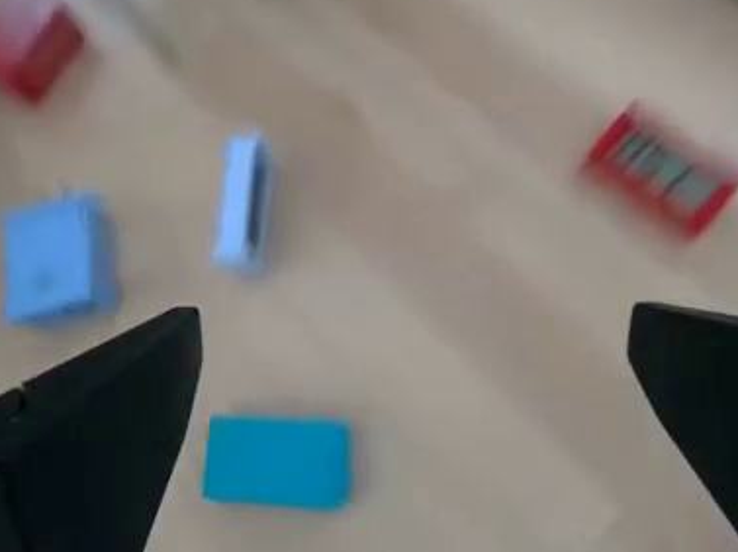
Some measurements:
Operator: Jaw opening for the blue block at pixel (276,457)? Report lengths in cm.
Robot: 3.6
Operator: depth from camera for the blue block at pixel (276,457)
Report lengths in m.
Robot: 0.271
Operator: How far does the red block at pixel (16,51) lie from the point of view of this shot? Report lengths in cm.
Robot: 34.8
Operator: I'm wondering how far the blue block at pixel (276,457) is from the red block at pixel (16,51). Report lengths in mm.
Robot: 259
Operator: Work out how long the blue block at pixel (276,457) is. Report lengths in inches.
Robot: 2.4
